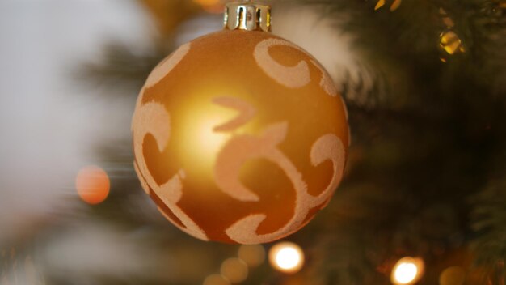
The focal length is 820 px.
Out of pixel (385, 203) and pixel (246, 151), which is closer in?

pixel (246, 151)

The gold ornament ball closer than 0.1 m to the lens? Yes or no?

no

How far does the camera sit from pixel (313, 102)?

0.266 m

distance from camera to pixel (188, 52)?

0.273 m

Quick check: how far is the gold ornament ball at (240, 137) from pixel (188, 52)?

0.037 m

